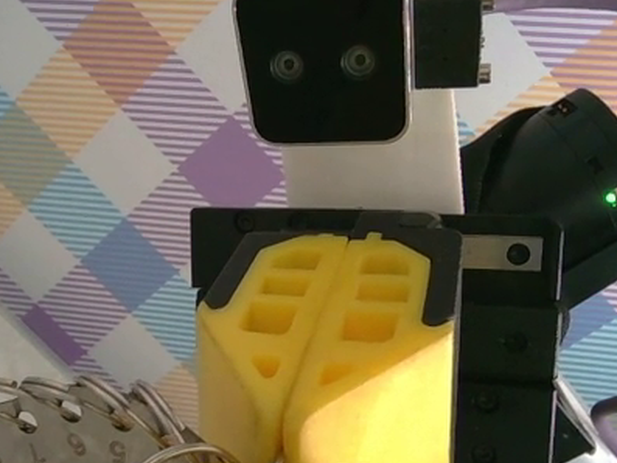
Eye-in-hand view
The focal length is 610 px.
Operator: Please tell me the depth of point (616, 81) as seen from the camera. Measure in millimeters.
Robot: 597 mm from the camera.
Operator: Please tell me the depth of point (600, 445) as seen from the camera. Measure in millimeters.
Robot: Point (600, 445) sits about 290 mm away.
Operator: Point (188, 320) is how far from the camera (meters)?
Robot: Approximately 0.738 m.
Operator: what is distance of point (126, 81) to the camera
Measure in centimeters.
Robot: Maybe 65.4 cm.
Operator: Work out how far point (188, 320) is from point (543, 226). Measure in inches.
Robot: Best guess: 24.4 in.
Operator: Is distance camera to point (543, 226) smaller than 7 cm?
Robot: No
